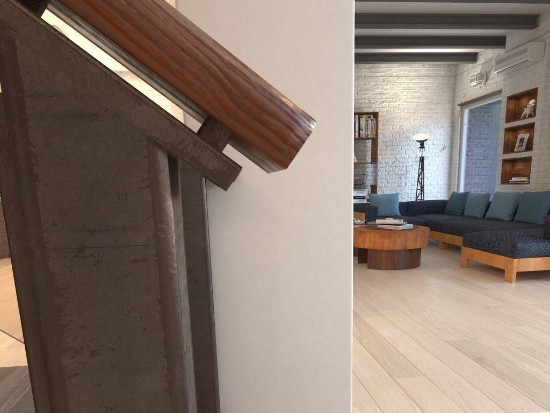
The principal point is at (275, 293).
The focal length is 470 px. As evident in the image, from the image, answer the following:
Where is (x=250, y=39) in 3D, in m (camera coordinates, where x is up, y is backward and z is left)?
(0.64, -1.17, 0.06)

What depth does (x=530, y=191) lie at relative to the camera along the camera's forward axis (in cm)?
645

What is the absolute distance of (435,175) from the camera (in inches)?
353

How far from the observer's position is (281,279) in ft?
4.33

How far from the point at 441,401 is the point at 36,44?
221cm

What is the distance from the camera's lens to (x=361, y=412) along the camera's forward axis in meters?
2.09

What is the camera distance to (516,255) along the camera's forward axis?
447cm

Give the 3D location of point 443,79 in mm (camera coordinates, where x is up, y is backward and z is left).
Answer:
(3918, -8583, -3096)

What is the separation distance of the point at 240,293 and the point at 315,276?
0.22m

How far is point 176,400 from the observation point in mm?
313

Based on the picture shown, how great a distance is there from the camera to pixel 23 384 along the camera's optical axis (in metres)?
0.34

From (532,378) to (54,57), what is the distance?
2.62m

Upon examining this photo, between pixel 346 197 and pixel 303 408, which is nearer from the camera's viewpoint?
pixel 346 197

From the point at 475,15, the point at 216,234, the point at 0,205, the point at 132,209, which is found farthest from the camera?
the point at 475,15

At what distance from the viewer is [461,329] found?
3.18 metres

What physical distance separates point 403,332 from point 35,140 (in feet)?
10.2

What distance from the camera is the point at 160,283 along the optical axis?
29cm

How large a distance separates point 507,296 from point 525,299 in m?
0.15

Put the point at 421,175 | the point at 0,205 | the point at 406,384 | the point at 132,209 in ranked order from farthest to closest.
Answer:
the point at 421,175 → the point at 406,384 → the point at 0,205 → the point at 132,209

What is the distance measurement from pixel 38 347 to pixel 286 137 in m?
0.21

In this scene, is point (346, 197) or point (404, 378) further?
point (404, 378)

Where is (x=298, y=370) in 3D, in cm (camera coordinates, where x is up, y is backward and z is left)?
(-23, -139, -7)

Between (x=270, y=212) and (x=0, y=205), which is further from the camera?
(x=270, y=212)
